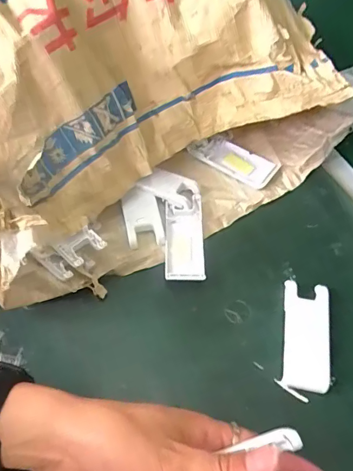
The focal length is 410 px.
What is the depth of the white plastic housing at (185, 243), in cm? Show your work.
Endpoints: (193, 193), (193, 282)
Actual size ≈ 9.2 cm
Apparent size = 282 − 193 = 89 px
Distance from the camera = focal length × actual size ÷ apparent size = 410 × 9.2 ÷ 89 = 42.4 cm
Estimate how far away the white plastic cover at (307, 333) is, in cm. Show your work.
Endpoints: (315, 286), (307, 401)
Actual size ≈ 10.7 cm
Apparent size = √((315 − 307)² + (401 − 286)²) = 115 px
Distance from the camera = focal length × actual size ÷ apparent size = 410 × 10.7 ÷ 115 = 38.1 cm
